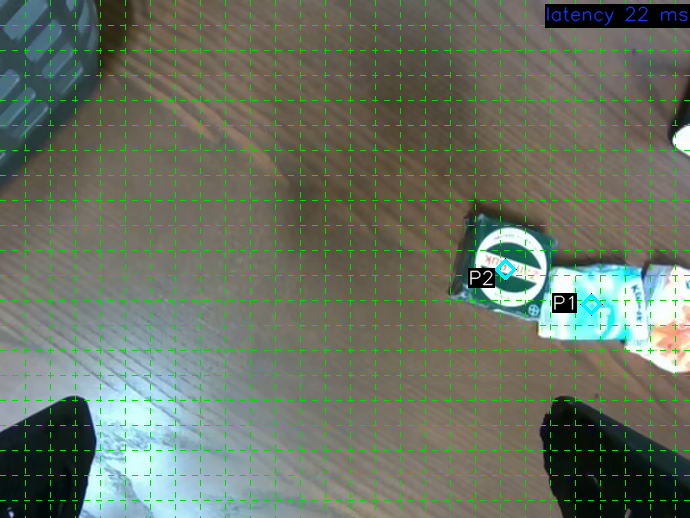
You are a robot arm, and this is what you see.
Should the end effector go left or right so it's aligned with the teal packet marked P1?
I'd say right.
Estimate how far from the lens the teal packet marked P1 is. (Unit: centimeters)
33.3 cm or so.
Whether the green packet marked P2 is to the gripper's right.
yep
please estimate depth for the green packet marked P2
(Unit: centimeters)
Depth: 33.0 cm.
